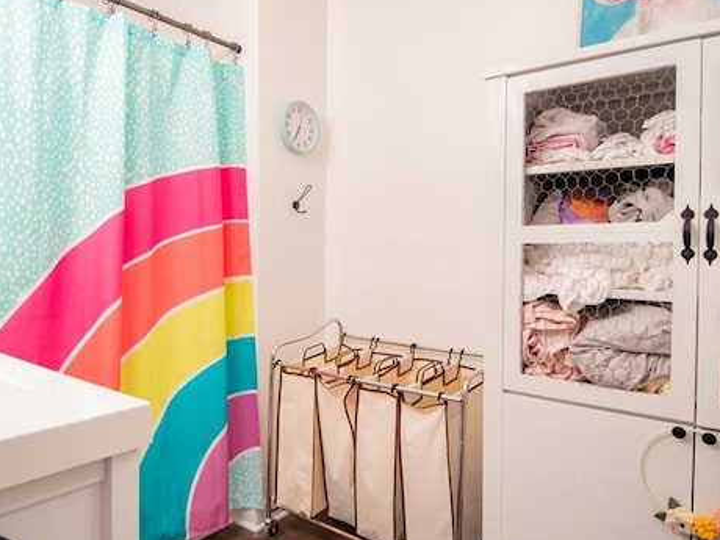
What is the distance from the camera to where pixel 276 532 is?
2.01 meters

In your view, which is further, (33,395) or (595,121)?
(595,121)

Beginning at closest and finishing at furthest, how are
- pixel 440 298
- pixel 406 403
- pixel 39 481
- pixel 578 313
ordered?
1. pixel 39 481
2. pixel 578 313
3. pixel 406 403
4. pixel 440 298

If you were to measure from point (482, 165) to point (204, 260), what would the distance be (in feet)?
3.72

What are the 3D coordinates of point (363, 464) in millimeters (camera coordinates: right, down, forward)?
(13, 683, 1756)

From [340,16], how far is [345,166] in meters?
0.70

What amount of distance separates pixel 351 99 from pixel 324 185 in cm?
41

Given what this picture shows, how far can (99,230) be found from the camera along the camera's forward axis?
157cm

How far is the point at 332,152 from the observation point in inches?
91.9

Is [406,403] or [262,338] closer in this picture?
[406,403]

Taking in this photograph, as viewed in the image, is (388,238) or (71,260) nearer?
(71,260)

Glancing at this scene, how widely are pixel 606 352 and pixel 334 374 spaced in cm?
91

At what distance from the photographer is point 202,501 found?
6.23 ft

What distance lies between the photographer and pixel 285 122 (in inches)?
82.3

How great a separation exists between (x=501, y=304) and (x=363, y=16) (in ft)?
4.93

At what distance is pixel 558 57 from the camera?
4.44 feet

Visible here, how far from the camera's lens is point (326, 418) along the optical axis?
1.86 metres

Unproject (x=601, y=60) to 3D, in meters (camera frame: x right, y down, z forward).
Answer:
(0.63, -0.55, 1.31)

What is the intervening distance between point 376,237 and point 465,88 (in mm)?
706

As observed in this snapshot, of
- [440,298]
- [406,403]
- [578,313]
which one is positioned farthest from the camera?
[440,298]

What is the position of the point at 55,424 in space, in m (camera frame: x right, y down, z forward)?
(-0.37, 0.19, 0.60)

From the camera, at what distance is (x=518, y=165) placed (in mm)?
1419

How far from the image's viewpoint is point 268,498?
2.01 meters
